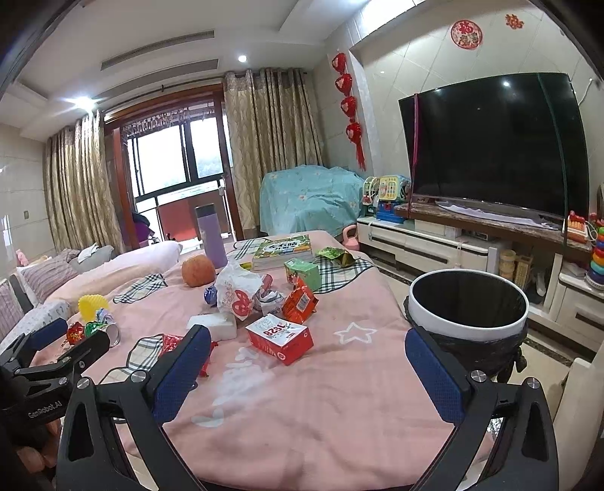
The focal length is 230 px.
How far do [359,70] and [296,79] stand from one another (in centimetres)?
103.7

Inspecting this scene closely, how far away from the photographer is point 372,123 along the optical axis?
1769mm

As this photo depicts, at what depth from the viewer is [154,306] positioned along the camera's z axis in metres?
0.467

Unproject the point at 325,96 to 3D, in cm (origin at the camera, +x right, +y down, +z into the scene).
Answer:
(22.5, -195.5, 226.3)

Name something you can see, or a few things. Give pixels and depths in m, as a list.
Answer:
- white plastic bag (237,291): 0.351 m
- blue wrapper (210,295): 0.430 m

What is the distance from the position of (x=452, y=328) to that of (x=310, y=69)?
3258 millimetres

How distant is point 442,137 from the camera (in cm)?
108.7

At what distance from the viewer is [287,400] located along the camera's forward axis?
0.706 ft

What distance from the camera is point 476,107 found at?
77.7cm

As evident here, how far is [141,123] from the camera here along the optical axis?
2.172 metres

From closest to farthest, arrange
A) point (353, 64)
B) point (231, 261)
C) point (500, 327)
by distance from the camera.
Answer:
point (500, 327) < point (231, 261) < point (353, 64)

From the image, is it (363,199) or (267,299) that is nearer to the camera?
(267,299)

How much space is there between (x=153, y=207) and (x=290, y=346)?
4.083 m

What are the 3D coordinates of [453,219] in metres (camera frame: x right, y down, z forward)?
(0.781, -0.216, 1.046)

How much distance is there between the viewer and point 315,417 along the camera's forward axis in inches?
7.53

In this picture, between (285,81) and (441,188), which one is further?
(285,81)

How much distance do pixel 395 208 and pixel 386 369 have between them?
4.545ft

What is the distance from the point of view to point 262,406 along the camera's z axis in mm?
208
